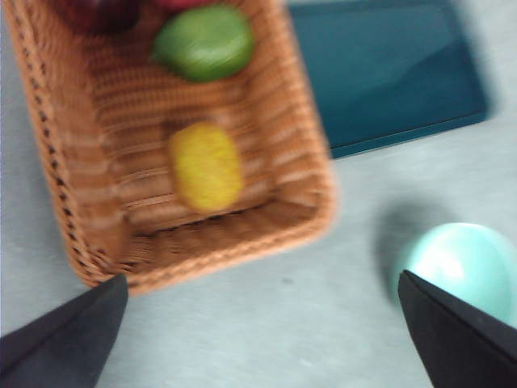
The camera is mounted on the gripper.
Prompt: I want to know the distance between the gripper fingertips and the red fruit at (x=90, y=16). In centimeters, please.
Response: 25.3

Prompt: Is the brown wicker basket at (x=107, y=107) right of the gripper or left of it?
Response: left

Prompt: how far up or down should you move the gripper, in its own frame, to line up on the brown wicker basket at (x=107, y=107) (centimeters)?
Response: up: 3.3

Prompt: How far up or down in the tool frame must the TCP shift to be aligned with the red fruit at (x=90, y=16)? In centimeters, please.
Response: up: 9.9

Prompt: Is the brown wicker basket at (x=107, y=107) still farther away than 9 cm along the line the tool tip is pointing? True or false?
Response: True

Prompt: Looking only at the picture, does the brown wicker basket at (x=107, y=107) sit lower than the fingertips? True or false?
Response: False

